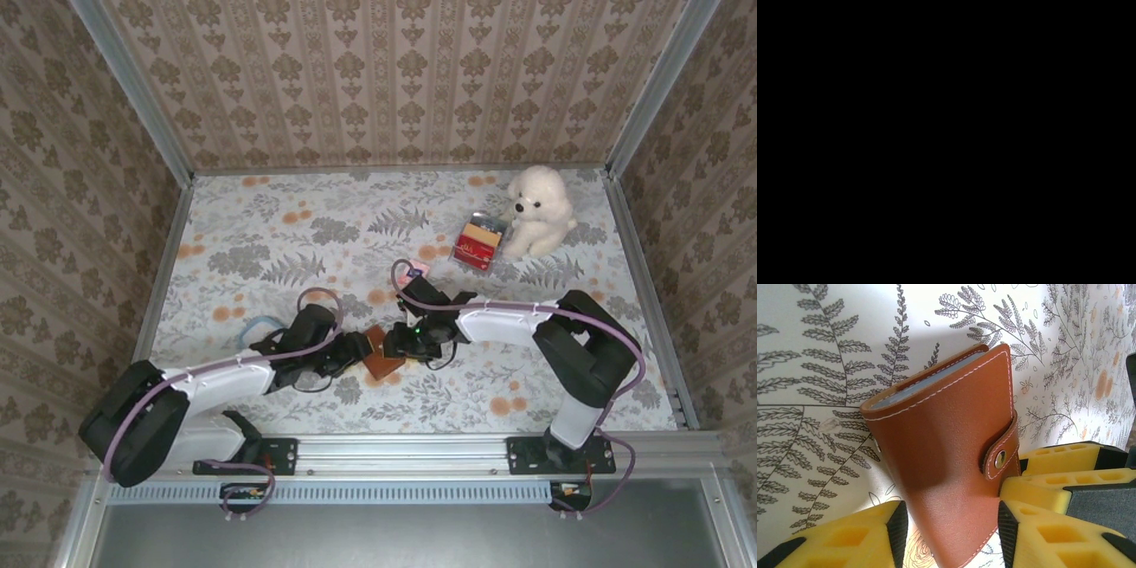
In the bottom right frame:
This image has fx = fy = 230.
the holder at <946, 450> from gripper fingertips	1 inch
